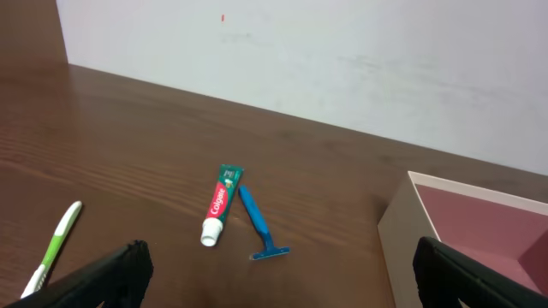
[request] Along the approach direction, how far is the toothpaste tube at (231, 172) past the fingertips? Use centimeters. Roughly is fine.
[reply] Around 27cm forward.
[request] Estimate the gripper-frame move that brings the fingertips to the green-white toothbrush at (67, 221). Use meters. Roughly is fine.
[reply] It's 0.21m to the left, 0.11m down and 0.15m forward in the gripper's frame.
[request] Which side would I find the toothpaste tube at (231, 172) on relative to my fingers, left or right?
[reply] Easy: left.
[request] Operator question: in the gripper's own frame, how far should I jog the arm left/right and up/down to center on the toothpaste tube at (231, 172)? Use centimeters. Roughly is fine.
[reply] Aligning the claw with the toothpaste tube at (231, 172) in the gripper's frame takes 6cm to the left and 12cm down.
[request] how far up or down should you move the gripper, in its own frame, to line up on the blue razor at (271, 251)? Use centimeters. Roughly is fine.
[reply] The TCP, moving up or down in the gripper frame to center on the blue razor at (271, 251), needs to go 15cm down.
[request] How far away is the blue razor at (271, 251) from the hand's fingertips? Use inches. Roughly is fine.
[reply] Around 8in to the blue razor at (271, 251).
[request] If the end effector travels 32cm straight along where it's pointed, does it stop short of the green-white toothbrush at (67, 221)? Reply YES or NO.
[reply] NO.
